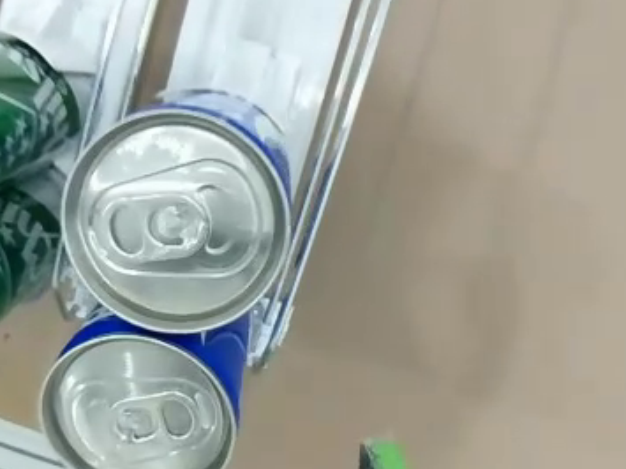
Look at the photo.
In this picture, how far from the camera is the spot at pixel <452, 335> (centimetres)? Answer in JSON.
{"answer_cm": 30.4}
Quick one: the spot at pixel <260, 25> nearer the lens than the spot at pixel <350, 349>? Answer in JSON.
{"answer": true}
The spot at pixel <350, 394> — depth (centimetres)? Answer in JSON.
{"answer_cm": 30.9}
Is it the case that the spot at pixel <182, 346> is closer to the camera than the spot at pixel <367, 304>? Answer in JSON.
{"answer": true}
